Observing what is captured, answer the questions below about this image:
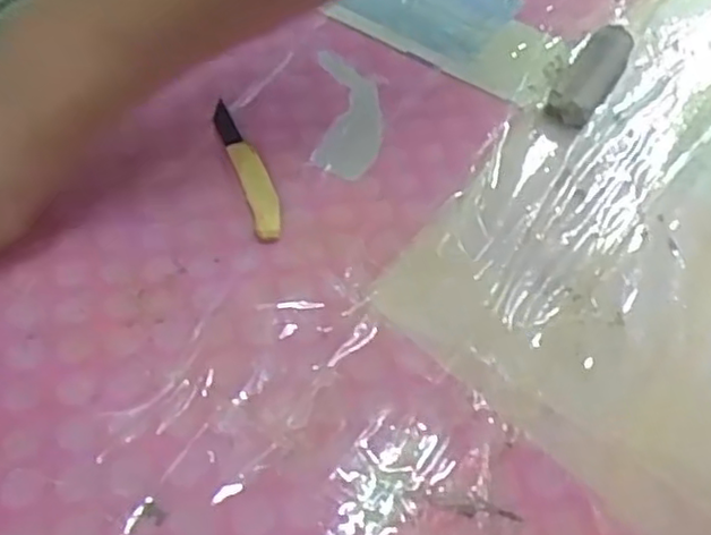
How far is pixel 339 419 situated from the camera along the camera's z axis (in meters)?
0.256

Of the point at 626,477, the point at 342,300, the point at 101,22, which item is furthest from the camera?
the point at 342,300

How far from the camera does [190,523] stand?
0.228m

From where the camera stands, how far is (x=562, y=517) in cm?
24.5

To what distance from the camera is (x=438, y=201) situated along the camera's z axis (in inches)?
12.48

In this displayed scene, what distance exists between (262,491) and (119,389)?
5.8 centimetres

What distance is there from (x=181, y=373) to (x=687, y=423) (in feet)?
0.584

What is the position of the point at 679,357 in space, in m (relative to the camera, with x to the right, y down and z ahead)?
(0.122, 0.034, 0.286)

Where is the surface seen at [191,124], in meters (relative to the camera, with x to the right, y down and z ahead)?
(-0.069, -0.061, 0.322)

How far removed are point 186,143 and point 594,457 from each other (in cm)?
19.9

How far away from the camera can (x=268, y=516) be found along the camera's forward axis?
232 millimetres

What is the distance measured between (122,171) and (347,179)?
0.091 meters

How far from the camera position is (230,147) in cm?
31.5

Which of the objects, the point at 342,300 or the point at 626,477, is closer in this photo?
the point at 626,477

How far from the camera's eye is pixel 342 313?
28.1cm

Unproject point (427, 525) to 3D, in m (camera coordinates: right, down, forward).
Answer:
(0.022, 0.080, 0.237)

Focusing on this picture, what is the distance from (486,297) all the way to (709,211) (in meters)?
0.117

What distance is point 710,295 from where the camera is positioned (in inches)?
12.07

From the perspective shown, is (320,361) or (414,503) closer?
(414,503)

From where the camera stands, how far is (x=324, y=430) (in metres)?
0.253

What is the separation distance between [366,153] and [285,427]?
0.435 ft

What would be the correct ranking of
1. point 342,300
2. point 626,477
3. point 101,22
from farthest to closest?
point 342,300 > point 626,477 > point 101,22
